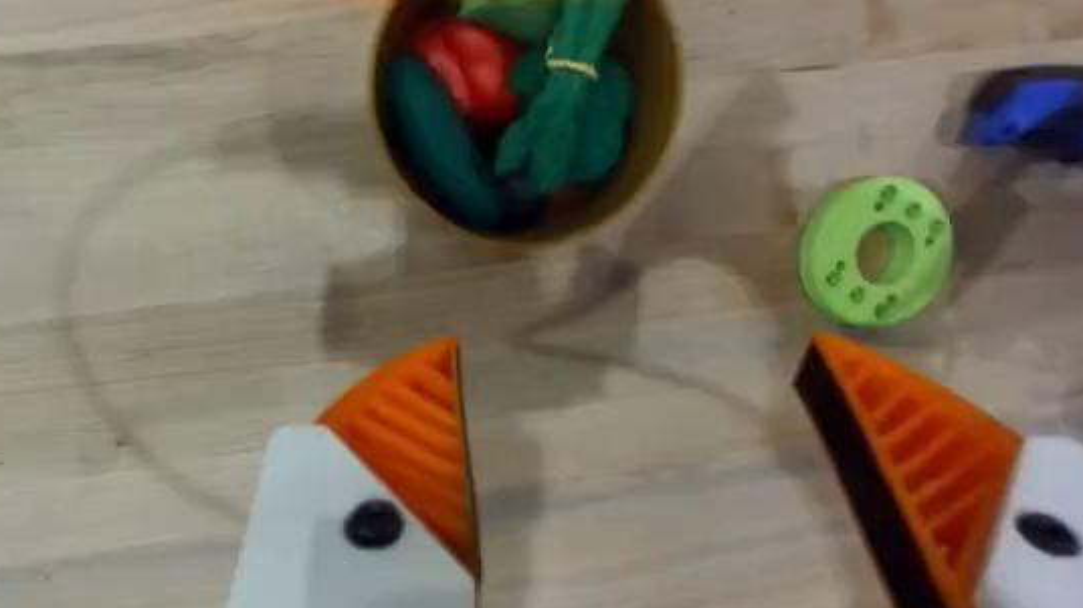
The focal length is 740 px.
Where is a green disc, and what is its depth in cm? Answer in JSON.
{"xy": [890, 207], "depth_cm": 41.7}
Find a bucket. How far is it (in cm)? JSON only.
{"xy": [643, 45], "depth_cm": 34.0}
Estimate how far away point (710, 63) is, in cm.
41.0
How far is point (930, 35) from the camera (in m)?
0.420
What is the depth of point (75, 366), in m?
0.401
